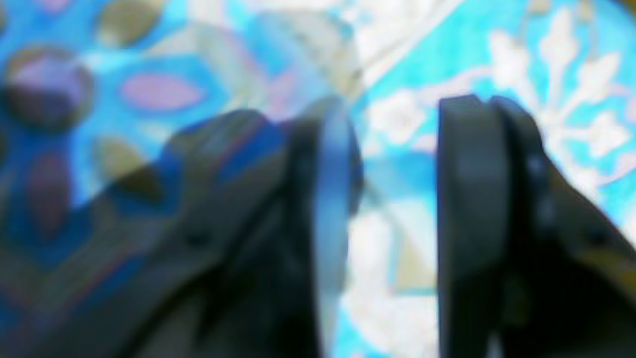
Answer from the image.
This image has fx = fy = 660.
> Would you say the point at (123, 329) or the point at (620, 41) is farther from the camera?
Looks like the point at (620, 41).
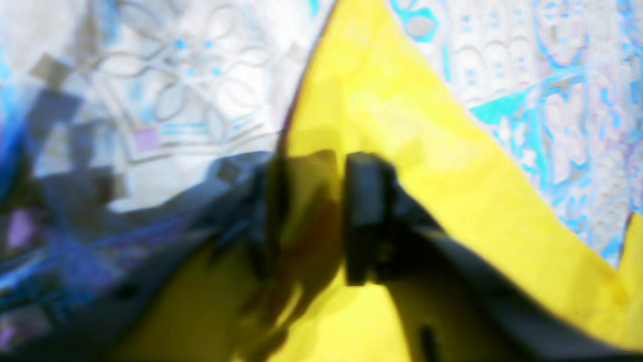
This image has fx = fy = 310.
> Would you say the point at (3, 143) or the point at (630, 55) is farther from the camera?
Looks like the point at (630, 55).
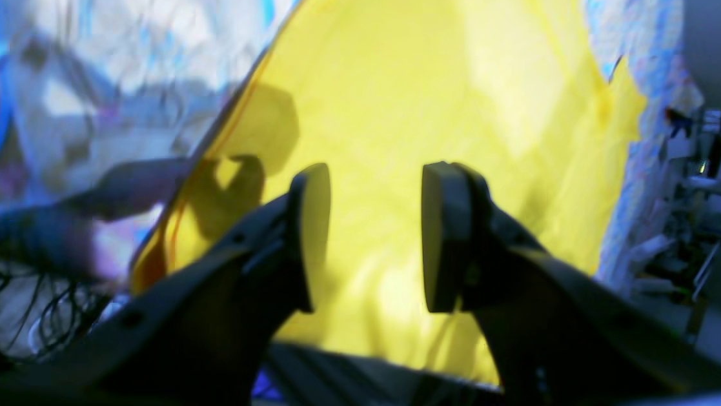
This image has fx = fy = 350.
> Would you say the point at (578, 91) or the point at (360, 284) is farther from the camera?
Looks like the point at (578, 91).
